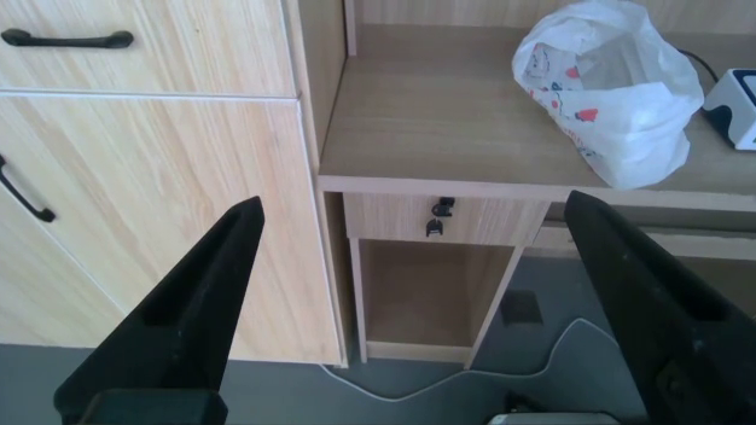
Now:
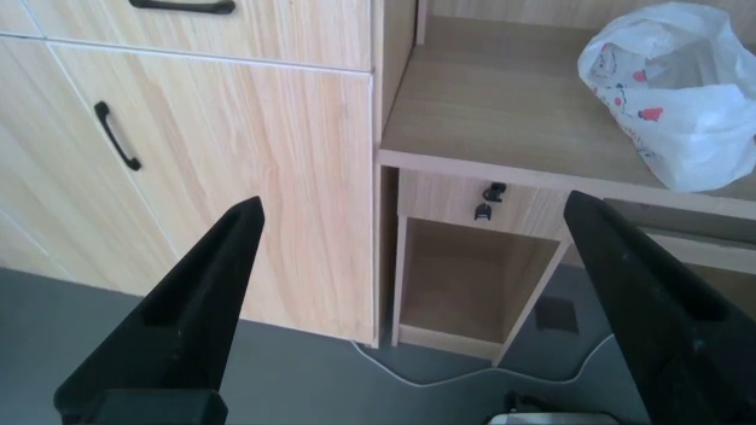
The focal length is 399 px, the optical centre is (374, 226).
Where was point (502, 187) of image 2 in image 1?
[451, 201]
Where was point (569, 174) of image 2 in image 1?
[516, 182]
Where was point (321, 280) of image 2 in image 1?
[278, 311]
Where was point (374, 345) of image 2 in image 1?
[344, 365]
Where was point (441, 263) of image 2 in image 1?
[402, 272]
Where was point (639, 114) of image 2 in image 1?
[576, 115]
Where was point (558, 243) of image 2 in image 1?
[513, 248]
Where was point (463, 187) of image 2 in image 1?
[410, 205]
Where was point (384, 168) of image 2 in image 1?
[327, 193]
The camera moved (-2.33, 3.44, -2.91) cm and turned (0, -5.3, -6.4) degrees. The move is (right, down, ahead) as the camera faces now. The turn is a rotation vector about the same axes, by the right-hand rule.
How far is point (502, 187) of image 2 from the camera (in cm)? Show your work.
In image 1: (451, 201)
Lens distortion: small
Corrected for the turn = (451, 201) rotated by (0, 5.3, 6.4) degrees = (492, 211)
Parallax in y = 211 - 187 = 24 px
Pixels from centre = 211 - 226 = -15 px
Depth = (focal length * move down - pixels from centre * move ahead) / parallax = (399 * 3.44 - (-15) * (-2.91)) / 24 = (1372.56 - 43.65) / 24 = 1328.91 / 24 = 55.4 cm
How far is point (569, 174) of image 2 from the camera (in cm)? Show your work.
In image 1: (516, 182)
Lens distortion: small
Corrected for the turn = (516, 182) rotated by (0, 5.3, 6.4) degrees = (563, 199)
Parallax in y = 199 - 174 = 25 px
Pixels from centre = 199 - 226 = -27 px
Depth = (focal length * move down - pixels from centre * move ahead) / parallax = (399 * 3.44 - (-27) * (-2.91)) / 25 = (1372.56 - 78.57) / 25 = 1293.99 / 25 = 51.8 cm
